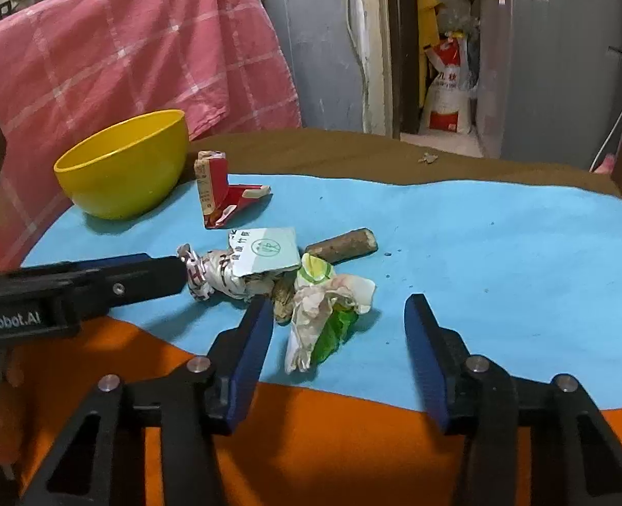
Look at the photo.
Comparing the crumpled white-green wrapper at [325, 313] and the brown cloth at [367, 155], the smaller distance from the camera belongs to the crumpled white-green wrapper.
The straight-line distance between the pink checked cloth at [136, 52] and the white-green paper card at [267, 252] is 0.36 m.
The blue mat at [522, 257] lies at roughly 0.13 m from the camera.
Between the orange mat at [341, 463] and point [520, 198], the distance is 0.17 m.
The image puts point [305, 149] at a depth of 0.26 m.
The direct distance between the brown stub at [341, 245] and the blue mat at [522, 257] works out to 0.10 m.
